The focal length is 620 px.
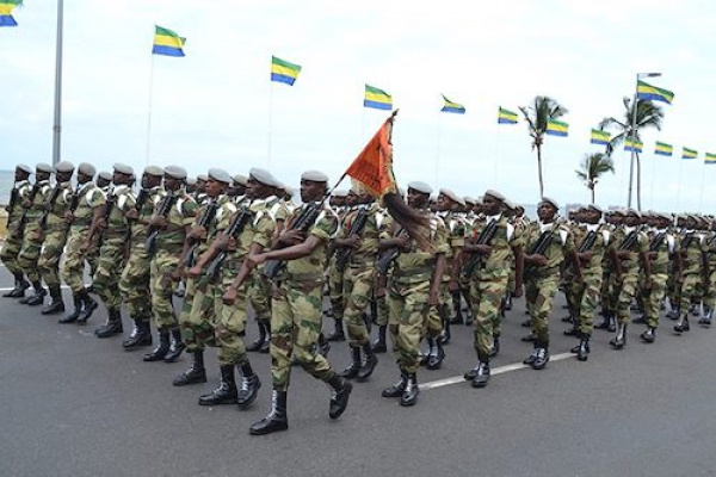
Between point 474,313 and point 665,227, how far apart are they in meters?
4.84

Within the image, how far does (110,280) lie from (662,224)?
806 cm

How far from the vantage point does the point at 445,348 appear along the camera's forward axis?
770 centimetres

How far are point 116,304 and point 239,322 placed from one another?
2.97 m

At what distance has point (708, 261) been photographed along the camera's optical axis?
10.6 metres

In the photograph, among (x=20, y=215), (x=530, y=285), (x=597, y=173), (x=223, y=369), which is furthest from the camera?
(x=597, y=173)

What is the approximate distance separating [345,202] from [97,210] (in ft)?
12.1

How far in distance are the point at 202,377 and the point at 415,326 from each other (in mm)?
1982

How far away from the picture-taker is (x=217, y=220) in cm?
543

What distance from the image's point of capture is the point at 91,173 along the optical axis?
7.95 metres

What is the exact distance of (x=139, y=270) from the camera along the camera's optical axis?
21.7ft

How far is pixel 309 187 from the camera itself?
4695 mm

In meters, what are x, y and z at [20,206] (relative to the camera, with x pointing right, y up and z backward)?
(-4.80, 0.45, -8.86)

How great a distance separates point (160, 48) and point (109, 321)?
27.0 ft

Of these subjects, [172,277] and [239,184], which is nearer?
[172,277]

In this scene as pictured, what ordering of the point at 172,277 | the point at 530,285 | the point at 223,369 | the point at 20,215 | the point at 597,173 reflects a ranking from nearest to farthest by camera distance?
the point at 223,369 → the point at 172,277 → the point at 530,285 → the point at 20,215 → the point at 597,173

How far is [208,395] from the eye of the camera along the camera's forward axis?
5.05 metres

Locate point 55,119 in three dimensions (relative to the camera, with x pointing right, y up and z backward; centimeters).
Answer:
(-717, 281, -1476)

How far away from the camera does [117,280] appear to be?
7219mm

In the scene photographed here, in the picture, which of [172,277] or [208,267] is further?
[172,277]

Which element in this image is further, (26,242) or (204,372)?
(26,242)

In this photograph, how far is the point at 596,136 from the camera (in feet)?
73.6

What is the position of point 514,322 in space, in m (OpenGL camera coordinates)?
(2.51, -1.34, -9.95)
